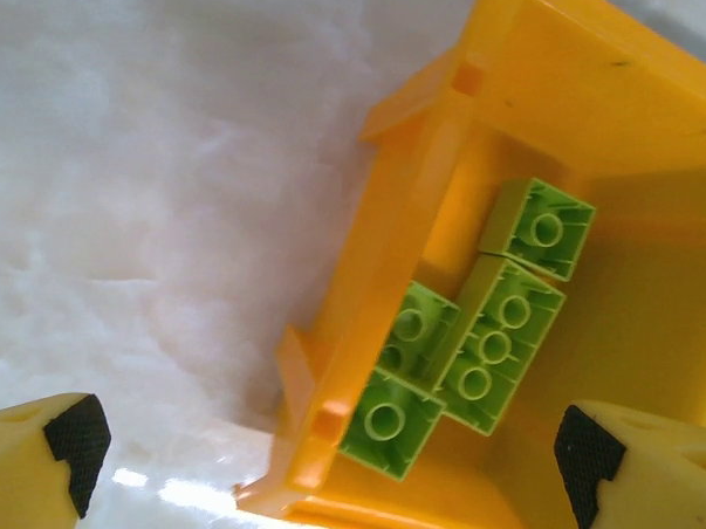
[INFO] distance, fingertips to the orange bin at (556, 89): 0.126 m.
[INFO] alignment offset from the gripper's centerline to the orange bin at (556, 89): Right 0.073 m / up 0.054 m.
